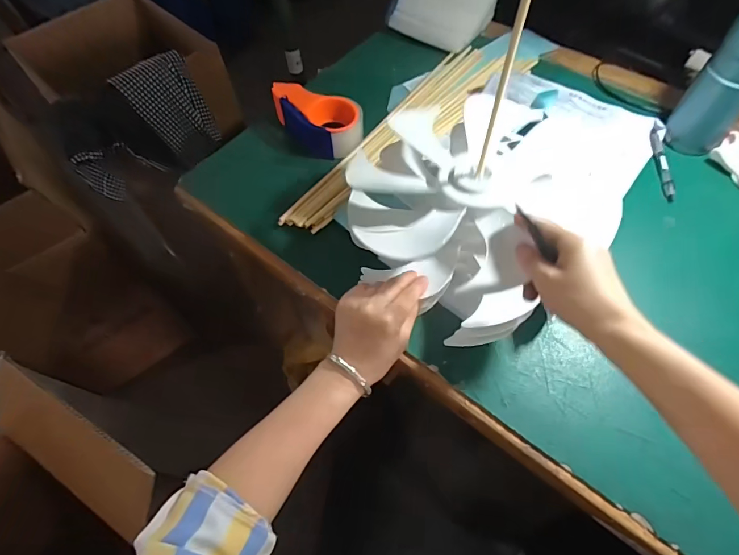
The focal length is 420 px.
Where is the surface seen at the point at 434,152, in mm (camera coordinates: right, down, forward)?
(73, -142, 481)

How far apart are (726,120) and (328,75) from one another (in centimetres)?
62.0

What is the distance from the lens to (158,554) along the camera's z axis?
298mm

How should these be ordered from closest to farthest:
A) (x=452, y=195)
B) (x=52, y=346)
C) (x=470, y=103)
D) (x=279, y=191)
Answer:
(x=452, y=195)
(x=470, y=103)
(x=279, y=191)
(x=52, y=346)

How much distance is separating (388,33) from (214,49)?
1.180ft

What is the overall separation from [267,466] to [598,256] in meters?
0.315

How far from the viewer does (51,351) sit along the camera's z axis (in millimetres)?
1075

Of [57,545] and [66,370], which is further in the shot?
[66,370]

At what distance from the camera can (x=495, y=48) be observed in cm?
77.4

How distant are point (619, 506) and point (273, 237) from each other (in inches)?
19.80

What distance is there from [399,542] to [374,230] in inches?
14.97

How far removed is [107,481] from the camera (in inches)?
22.28

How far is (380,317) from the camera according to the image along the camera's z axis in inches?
15.10

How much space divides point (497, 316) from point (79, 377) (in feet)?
4.039

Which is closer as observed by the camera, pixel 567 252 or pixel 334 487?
pixel 567 252

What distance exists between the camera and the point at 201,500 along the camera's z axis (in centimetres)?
32.5

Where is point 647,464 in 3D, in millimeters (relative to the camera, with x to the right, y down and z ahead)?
(281, 189, 429)

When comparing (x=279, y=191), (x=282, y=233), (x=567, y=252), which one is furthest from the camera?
(x=279, y=191)

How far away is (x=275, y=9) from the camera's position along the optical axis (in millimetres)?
985

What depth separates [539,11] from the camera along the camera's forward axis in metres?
1.041

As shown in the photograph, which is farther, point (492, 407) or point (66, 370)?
point (66, 370)

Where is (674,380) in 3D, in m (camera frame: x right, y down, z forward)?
(0.195, 0.066, 0.271)

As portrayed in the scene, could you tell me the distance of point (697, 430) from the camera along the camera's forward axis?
0.271m
